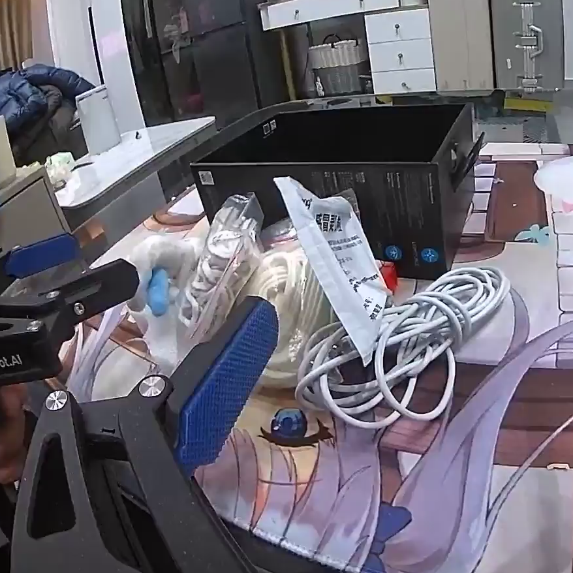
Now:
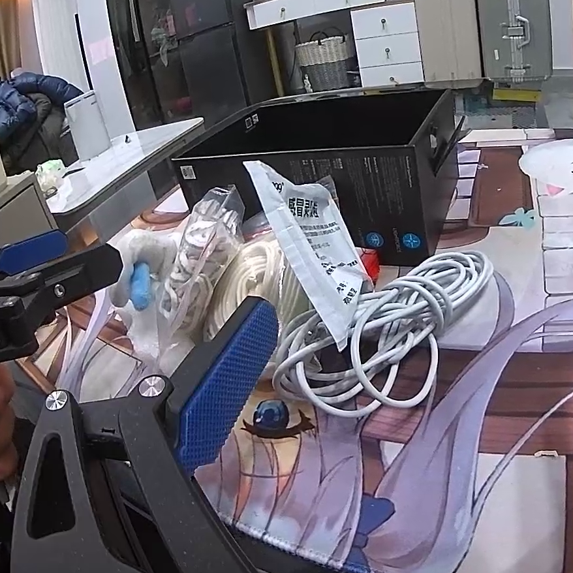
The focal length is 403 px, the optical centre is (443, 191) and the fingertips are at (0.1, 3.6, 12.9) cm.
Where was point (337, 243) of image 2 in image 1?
[359, 257]
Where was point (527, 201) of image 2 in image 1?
[542, 218]
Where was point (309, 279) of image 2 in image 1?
[337, 296]
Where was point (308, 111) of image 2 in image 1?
[328, 121]
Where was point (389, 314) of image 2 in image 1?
[410, 328]
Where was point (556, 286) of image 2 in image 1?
[570, 303]
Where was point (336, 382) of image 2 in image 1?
[356, 393]
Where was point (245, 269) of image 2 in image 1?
[266, 279]
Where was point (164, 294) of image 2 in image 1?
[184, 301]
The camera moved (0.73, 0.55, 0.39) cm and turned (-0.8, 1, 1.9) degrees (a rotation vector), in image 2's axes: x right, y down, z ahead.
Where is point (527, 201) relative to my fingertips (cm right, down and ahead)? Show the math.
Same point in image 1: (542, 218)
Lens distortion: small
Corrected for the turn = (542, 218) rotated by (0.8, -1, -1.9) degrees = (535, 209)
Shift in x = 535 − 527 = 8 px, too small to triangulate
Estimated depth ≈ 28.3 cm
Right of the camera = (x − centre x) × depth / focal length = (527 − 443) × 28.3 / 403 = 5.9 cm
Down from the camera = (y − centre y) × depth / focal length = (201 − 191) × 28.3 / 403 = 0.7 cm
From the fingertips = (right, down, depth) − fingertips = (5.9, 0.7, 28.3) − (0.1, 3.6, 12.9) = (5.8, -2.9, 15.4) cm
If I closed now, would that point be between the fingertips? no
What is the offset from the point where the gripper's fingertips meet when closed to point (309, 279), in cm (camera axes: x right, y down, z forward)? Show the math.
Same point in image 1: (337, 296)
Lens distortion: too large to triangulate
Estimated depth ≈ 12.5 cm
Right of the camera ≈ -4.4 cm
Down from the camera ≈ 2.9 cm
From the fingertips = (right, down, depth) − fingertips = (-4.4, 2.9, 12.5) − (0.1, 3.6, 12.9) = (-4.5, -0.7, -0.4) cm
If I closed now, would that point be between the fingertips? maybe
